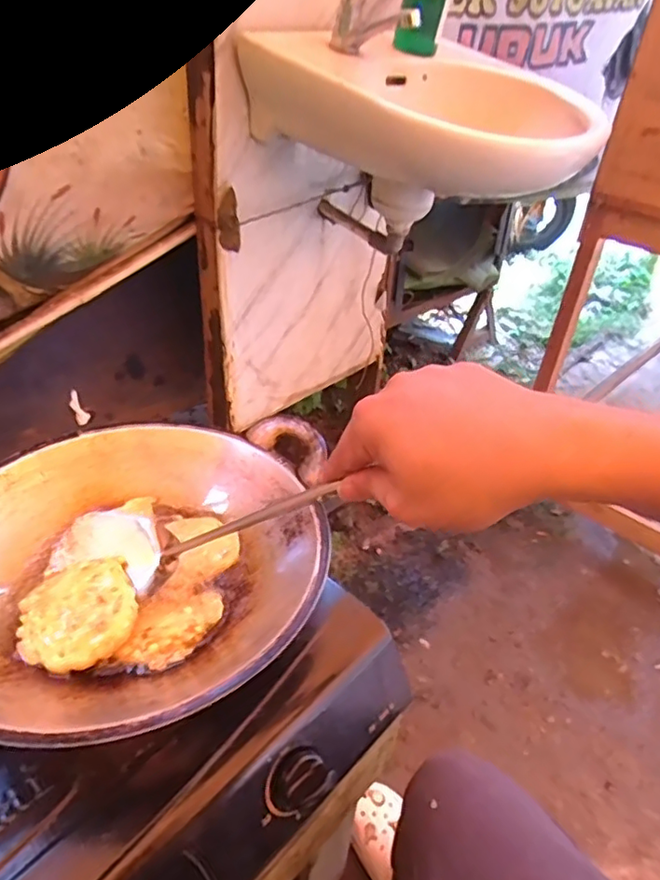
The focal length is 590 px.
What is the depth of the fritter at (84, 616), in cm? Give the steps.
Opposite edges: (18, 616), (137, 616)
True size ~ 9.6 cm
Size in the image = 137 - 18 = 119 px
Distance from the camera = focal length * true size / size in the image = 590 * 9.6 / 119 = 47.6 cm
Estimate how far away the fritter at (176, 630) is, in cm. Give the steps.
Opposite edges: (215, 588), (137, 672)
True size ~ 9.5 cm
Size in the image = sqrt((215 - 137)**2 + (672 - 588)**2) = 115 px
Distance from the camera = focal length * true size / size in the image = 590 * 9.5 / 115 = 48.7 cm
